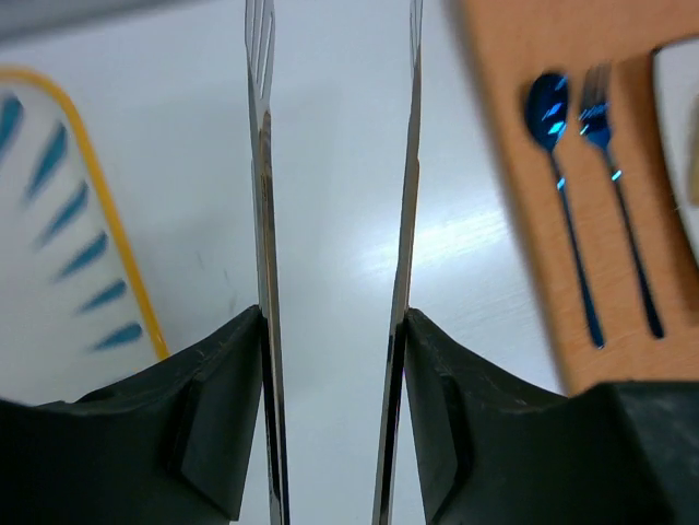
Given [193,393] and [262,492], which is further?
[262,492]

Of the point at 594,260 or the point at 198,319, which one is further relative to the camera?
the point at 594,260

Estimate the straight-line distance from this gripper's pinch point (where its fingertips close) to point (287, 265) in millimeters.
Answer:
163

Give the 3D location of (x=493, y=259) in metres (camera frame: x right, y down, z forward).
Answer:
(0.105, -0.002, 0.321)

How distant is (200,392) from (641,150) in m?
0.364

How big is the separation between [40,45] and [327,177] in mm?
208

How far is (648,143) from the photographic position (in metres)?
0.325

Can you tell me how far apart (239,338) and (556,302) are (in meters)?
0.276

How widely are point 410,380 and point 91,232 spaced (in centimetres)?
25.6

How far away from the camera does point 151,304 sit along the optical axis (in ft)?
0.967

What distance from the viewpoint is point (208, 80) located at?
0.296 meters

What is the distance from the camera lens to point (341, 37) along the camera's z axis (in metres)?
0.305

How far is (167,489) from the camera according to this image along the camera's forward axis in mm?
72

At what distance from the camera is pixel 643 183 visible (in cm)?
32.5

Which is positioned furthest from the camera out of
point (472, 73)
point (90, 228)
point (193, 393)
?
point (472, 73)

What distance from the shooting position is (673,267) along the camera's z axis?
0.328m

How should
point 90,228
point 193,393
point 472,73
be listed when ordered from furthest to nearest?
point 472,73
point 90,228
point 193,393

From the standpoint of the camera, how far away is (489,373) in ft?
0.289

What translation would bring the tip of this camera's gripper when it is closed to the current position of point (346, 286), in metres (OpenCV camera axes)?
(0.002, -0.002, 0.161)

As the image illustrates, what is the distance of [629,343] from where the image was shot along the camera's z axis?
0.326 metres

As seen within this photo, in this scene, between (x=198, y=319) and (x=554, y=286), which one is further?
(x=554, y=286)

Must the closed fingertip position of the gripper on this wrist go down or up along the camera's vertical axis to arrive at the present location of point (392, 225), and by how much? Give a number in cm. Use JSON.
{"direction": "up", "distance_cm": 4.6}

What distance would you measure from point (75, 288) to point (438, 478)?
0.287 metres

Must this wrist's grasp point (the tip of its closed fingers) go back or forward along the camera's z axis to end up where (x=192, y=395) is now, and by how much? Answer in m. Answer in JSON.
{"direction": "back", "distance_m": 0.067}

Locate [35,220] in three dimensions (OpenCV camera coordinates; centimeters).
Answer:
(-21.3, -2.9, 28.4)

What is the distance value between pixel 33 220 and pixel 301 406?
222mm

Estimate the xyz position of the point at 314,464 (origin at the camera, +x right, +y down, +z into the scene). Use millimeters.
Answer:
(-29, 146, 310)
